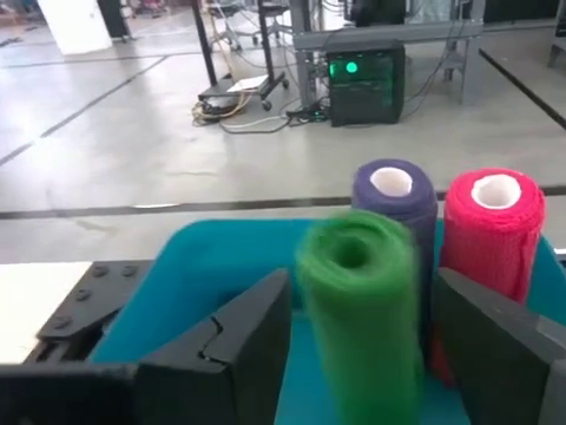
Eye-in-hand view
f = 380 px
To hide the purple roll located at <394, 190>, which half of the photo should you cover, the right or left?
right
Which border of the frame, left or right, lies nearest the purple roll located at <394, 190>?
right
Would the lens need a shorter focus distance for the green roll located at <355, 261> than for the purple roll located at <394, 190>?
yes
Which of the green roll located at <355, 261> or the purple roll located at <394, 190> sits with a smaller gap to the image's upper border?
the purple roll
